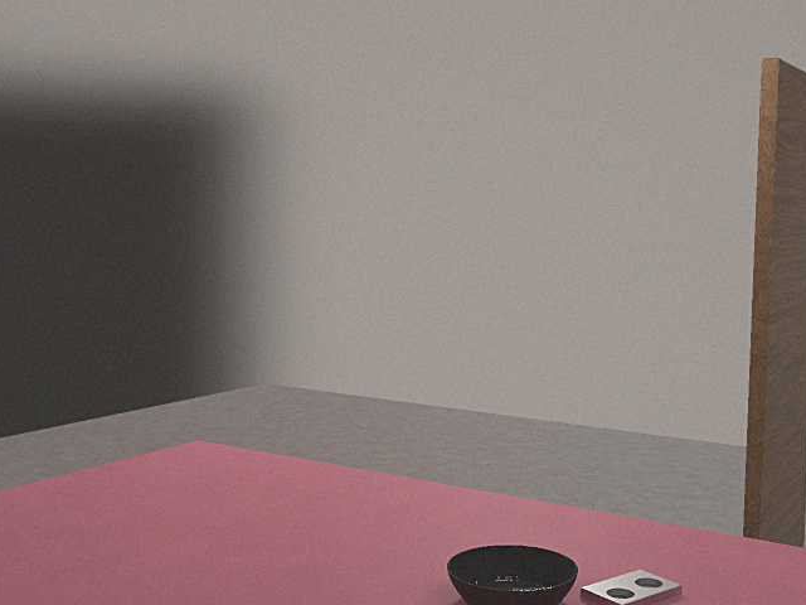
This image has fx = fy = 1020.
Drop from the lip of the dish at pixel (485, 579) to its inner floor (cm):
3
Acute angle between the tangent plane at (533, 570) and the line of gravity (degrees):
35
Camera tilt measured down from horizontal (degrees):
5
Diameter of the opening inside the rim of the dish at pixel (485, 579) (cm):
11
